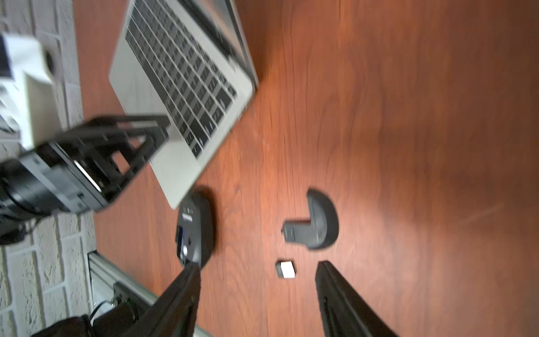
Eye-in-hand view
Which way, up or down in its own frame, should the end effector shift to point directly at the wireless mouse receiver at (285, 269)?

Down

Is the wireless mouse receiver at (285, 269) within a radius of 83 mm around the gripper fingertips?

No

